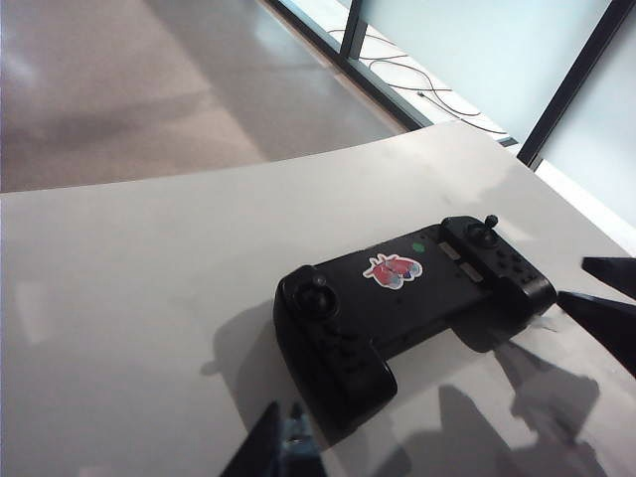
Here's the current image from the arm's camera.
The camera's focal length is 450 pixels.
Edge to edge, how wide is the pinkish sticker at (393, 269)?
approximately 3.6 cm
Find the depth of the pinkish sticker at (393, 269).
approximately 34.7 cm
